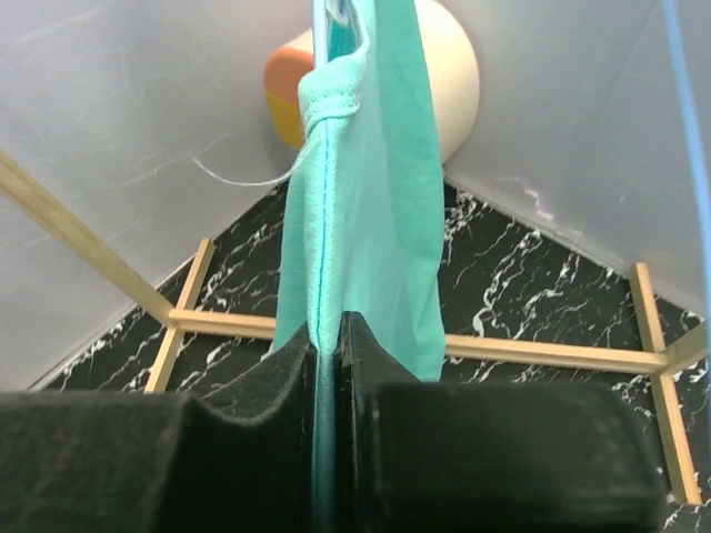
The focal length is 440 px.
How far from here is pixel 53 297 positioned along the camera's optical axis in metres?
0.569

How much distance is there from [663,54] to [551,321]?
0.988ft

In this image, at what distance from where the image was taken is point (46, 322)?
58.2 centimetres

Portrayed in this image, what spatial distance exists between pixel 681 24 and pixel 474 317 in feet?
1.150

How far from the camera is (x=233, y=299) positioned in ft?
2.000

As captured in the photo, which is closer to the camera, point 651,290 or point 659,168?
point 659,168

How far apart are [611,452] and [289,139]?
61.4cm

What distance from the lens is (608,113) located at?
1.512ft

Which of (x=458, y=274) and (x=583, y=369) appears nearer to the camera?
(x=583, y=369)

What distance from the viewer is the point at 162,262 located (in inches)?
25.85

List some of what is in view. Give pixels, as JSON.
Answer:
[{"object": "hanger wire", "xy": [322, 29]}, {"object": "fabric", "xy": [353, 222]}]

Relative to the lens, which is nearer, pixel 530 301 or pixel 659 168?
pixel 659 168

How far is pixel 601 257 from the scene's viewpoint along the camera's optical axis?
57.7 centimetres

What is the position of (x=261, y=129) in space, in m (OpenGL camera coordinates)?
(-0.144, 0.215, -0.663)

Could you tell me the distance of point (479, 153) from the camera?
622 mm

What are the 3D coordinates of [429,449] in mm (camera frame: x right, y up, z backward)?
(6, -14, -34)

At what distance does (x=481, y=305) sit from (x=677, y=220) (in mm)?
237

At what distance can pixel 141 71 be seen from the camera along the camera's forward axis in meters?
0.488
